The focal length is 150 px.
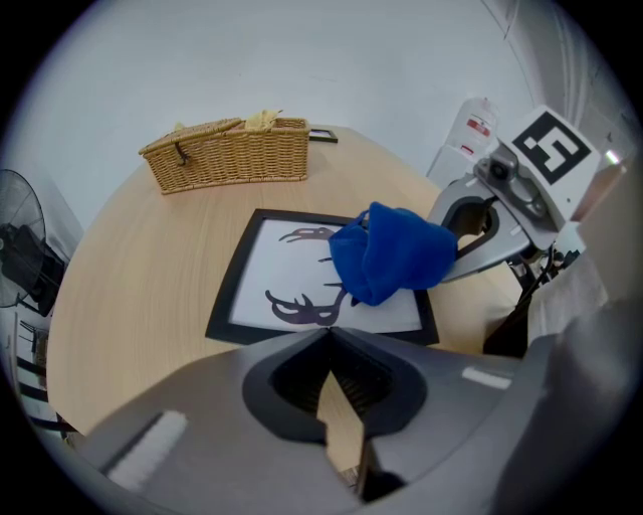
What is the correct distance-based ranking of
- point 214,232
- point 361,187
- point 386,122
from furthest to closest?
point 386,122 > point 361,187 > point 214,232

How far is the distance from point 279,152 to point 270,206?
0.313ft

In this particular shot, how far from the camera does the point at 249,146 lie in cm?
19.1

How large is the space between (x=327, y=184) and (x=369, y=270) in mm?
208

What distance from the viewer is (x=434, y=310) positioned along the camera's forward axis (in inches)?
5.45

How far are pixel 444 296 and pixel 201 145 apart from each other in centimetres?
40.1

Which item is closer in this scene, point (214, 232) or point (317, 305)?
point (317, 305)

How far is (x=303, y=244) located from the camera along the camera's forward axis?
16.1 centimetres

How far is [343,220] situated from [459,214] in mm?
132

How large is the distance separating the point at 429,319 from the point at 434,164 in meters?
1.490

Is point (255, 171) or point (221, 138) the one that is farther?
point (255, 171)

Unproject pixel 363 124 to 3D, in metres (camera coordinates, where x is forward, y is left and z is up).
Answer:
(0.693, -0.231, 0.762)

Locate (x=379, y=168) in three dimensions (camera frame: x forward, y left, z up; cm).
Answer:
(35.0, -14.7, 23.1)

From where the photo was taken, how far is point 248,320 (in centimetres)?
10.9

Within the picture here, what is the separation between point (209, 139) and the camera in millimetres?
164

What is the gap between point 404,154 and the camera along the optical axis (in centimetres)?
91.0

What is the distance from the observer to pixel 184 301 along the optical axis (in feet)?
0.370

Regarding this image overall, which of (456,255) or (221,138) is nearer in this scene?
(456,255)

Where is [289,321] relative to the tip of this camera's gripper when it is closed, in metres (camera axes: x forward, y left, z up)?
(0.004, 0.034, 0.002)

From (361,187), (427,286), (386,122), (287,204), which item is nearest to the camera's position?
(427,286)

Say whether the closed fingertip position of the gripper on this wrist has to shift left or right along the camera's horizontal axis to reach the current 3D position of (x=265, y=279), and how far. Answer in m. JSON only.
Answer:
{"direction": "left", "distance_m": 0.060}

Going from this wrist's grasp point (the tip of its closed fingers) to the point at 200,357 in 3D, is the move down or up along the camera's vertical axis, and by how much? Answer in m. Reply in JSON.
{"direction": "down", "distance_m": 0.028}

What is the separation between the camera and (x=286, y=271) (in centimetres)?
14.0

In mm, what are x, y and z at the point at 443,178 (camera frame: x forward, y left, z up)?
(984, -1002, 653)

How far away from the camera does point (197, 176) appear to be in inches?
8.07

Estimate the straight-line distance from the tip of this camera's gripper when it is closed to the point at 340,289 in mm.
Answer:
36

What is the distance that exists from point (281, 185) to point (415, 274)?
0.238 meters
